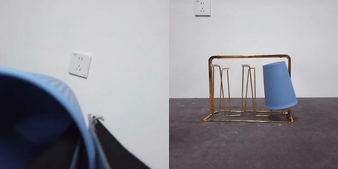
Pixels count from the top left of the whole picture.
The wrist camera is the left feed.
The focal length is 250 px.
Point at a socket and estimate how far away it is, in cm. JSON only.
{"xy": [80, 64], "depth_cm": 95.1}
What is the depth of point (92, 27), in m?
0.93
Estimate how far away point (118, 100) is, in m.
0.89
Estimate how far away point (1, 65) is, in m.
1.11
